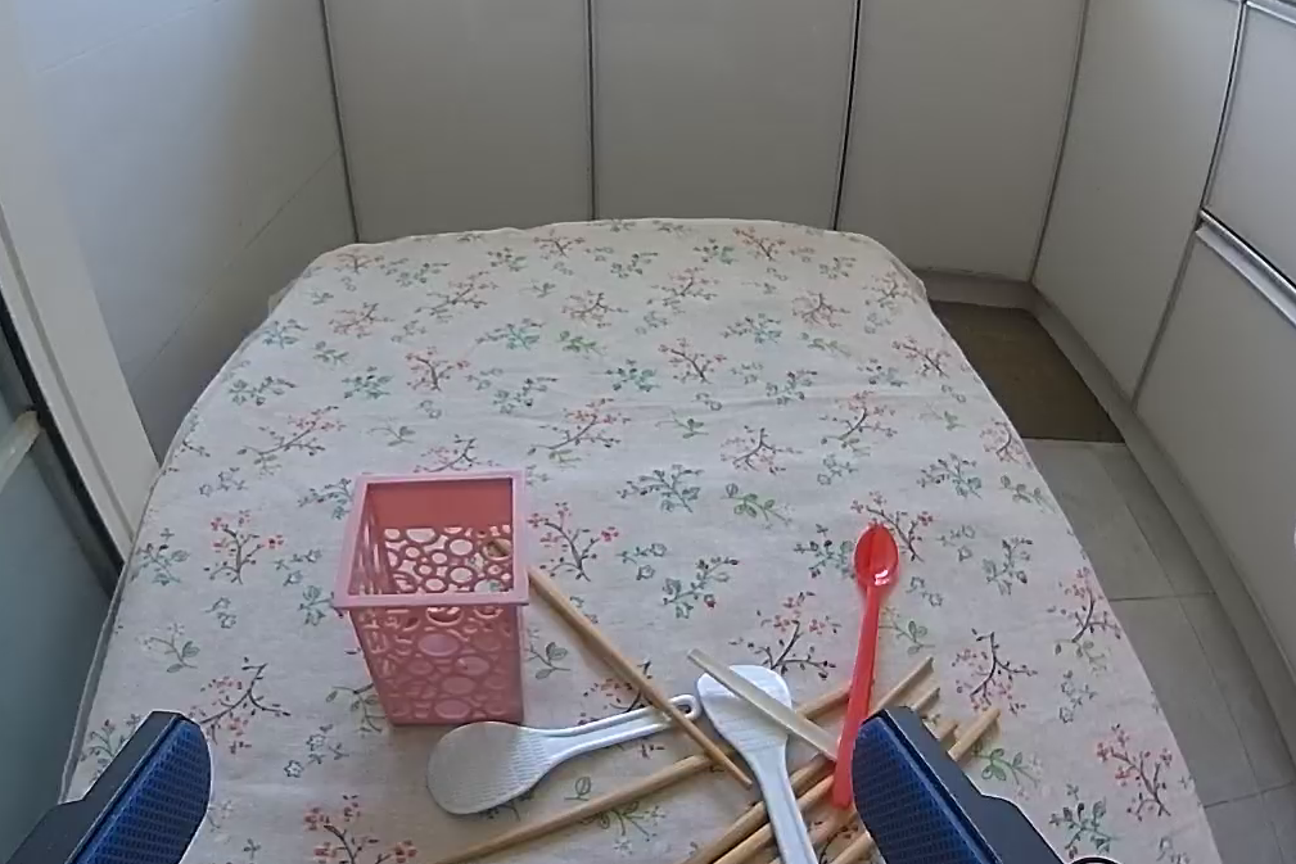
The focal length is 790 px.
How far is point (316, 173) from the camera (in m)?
1.088
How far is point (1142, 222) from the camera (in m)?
0.853
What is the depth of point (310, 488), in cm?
50.6
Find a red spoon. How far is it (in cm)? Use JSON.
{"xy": [875, 560], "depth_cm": 43.3}
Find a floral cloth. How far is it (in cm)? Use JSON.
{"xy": [710, 403], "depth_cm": 56.7}
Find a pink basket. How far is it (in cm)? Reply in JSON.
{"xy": [454, 641], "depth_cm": 33.1}
